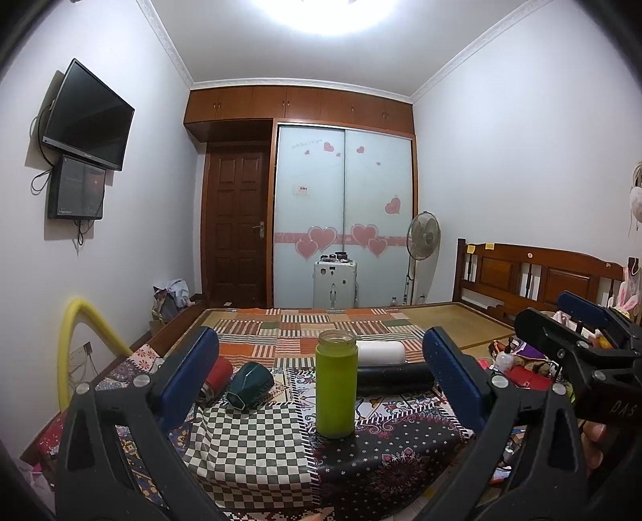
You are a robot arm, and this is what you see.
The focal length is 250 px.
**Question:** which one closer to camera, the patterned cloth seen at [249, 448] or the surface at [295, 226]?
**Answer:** The patterned cloth seen at [249, 448]

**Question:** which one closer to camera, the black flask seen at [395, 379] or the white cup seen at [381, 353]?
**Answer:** The black flask

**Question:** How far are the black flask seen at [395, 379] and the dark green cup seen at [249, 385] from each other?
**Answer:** 28 cm

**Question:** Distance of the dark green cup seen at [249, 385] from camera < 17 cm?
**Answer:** Nope

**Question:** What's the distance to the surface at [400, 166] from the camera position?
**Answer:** 246 cm

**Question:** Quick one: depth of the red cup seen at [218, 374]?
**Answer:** 42 cm

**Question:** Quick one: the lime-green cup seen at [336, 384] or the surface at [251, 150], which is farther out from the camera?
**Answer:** The surface at [251, 150]

